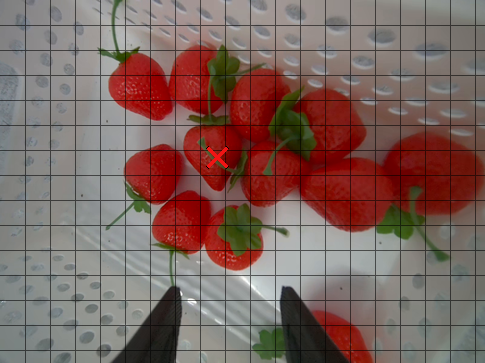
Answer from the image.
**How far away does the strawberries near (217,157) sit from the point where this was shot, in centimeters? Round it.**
13 cm

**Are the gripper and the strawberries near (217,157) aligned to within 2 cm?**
No

